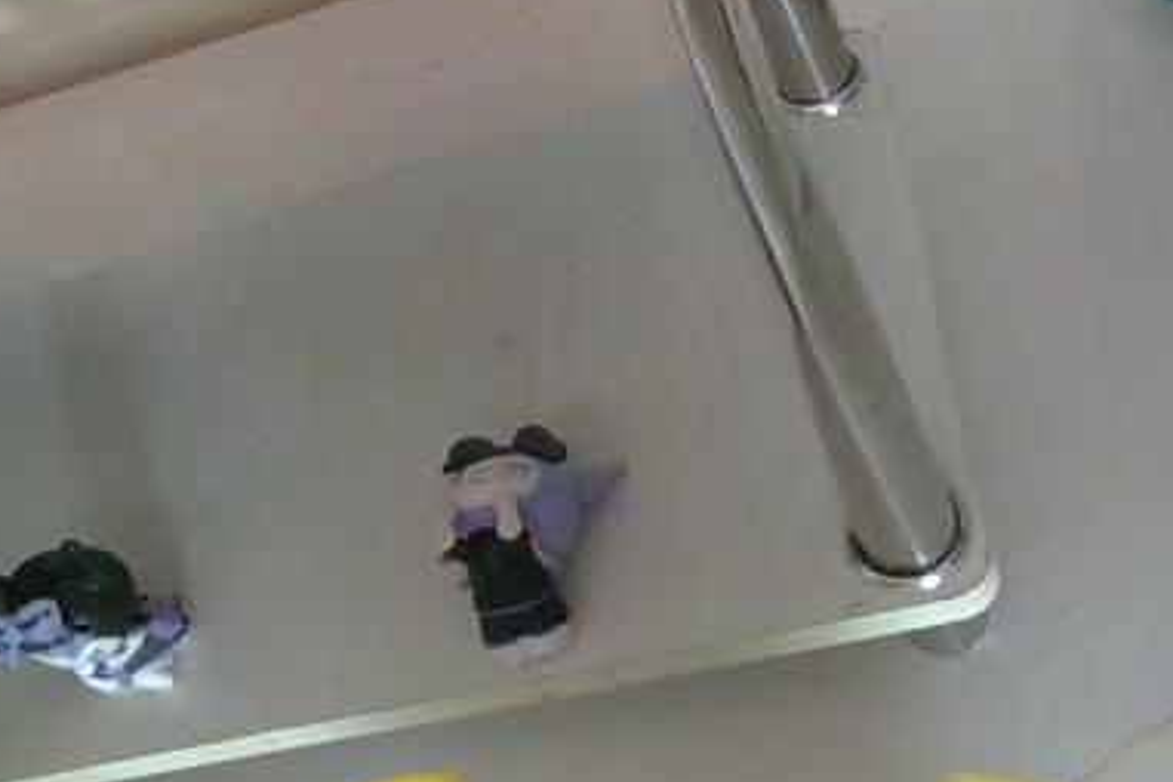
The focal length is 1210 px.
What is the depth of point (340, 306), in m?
0.410
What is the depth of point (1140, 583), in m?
0.339
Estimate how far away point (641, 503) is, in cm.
33.0
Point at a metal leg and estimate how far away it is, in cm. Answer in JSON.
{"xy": [829, 287], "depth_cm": 20.0}
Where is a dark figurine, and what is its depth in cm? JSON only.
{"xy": [515, 512], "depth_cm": 30.0}
